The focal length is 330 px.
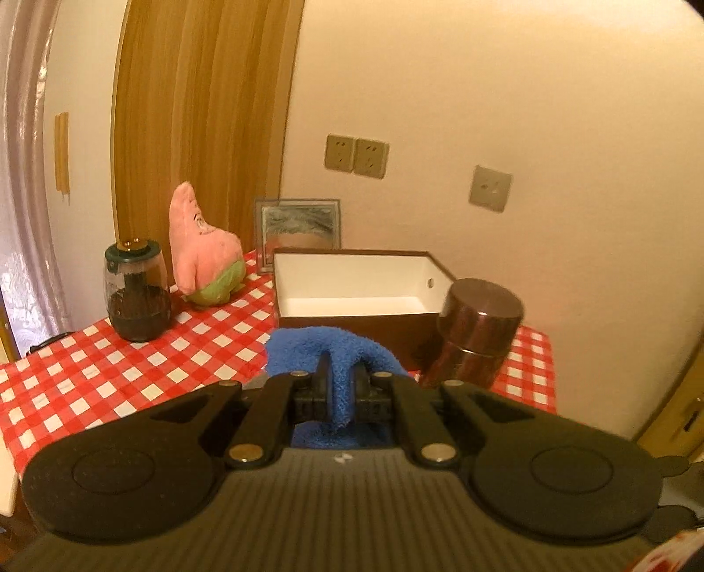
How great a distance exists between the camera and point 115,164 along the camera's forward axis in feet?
1.498

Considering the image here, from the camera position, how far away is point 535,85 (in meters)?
0.521

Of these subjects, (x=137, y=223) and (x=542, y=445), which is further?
(x=137, y=223)

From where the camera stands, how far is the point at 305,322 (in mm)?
437

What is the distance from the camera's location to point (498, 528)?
0.037 metres

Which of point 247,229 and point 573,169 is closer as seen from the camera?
point 573,169

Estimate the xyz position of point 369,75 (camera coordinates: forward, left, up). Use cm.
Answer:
(69.1, -6.6, 49.7)

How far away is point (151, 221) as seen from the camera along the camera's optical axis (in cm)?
57.1

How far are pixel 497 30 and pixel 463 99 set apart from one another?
0.200 metres

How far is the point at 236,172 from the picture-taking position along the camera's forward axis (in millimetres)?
745

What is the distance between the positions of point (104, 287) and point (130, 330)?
87 mm

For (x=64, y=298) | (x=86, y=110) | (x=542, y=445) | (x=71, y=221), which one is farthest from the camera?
(x=64, y=298)

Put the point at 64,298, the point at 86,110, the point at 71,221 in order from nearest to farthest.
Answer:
the point at 86,110 < the point at 71,221 < the point at 64,298

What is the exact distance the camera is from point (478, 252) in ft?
2.353

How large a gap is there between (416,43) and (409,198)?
1.269 feet

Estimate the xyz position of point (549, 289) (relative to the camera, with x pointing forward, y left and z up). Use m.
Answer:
(0.655, -0.482, -0.024)

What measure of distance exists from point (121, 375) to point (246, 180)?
555mm

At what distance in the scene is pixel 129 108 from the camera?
0.433 m

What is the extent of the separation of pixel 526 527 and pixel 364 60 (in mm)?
868

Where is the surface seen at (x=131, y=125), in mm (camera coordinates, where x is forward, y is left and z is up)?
(452, 379, 277)

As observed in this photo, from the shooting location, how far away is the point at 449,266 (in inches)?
30.11

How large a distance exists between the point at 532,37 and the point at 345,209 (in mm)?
650
